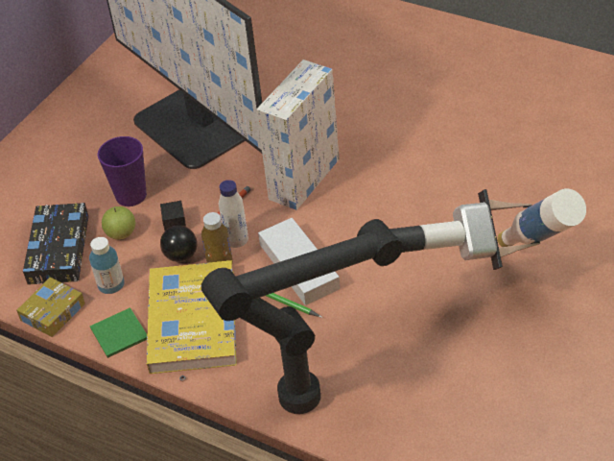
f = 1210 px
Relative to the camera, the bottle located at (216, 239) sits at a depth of 6.9 feet.
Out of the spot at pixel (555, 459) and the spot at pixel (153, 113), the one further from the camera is the spot at pixel (153, 113).
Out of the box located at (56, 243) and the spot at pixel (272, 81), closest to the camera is the box located at (56, 243).
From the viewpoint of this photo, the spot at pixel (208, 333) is 6.7 feet away.
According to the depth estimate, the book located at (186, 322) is 6.7 feet from the camera.
